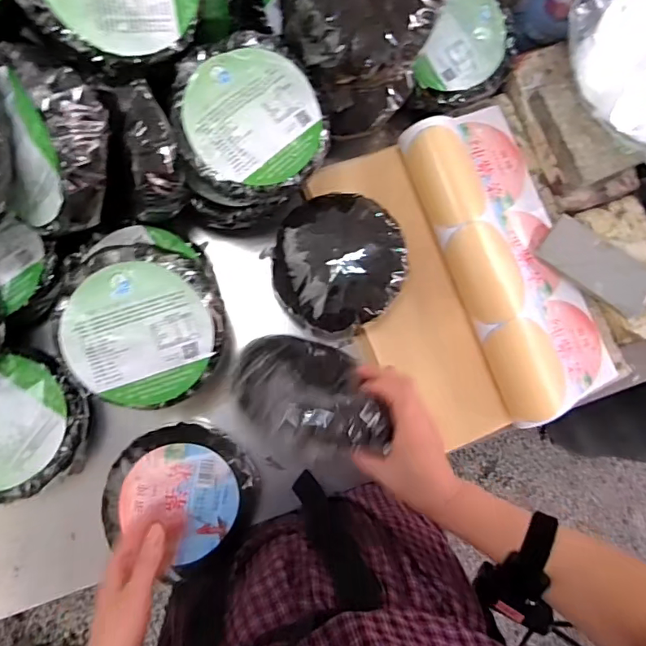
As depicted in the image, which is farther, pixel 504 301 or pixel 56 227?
pixel 504 301

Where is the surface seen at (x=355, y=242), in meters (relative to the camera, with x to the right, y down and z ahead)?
(0.041, -0.101, 0.613)

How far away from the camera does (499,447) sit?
1413 millimetres

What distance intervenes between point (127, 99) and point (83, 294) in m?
0.209

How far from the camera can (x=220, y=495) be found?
0.584 metres

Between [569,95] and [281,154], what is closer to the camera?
[281,154]

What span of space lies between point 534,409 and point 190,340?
465mm

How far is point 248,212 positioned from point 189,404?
27.1 cm

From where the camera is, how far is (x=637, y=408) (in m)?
1.037

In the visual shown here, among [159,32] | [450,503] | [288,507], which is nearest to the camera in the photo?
[450,503]

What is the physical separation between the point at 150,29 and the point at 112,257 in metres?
0.233

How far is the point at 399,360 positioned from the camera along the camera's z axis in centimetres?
72.4

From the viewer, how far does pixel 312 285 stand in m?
0.622

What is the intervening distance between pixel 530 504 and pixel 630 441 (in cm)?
40.8

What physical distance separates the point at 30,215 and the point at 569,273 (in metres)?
0.686

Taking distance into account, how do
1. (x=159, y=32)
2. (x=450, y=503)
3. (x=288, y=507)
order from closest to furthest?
(x=450, y=503) < (x=159, y=32) < (x=288, y=507)

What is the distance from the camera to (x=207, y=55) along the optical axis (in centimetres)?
54.7

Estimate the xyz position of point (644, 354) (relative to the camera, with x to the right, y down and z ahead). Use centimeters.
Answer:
(48.8, 4.7, 74.7)

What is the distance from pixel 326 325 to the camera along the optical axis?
0.621 metres

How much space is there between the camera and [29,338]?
2.028 ft

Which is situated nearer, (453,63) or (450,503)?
(450,503)

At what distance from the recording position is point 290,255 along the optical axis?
2.061 feet

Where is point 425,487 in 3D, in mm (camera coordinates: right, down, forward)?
(94, 150, 449)
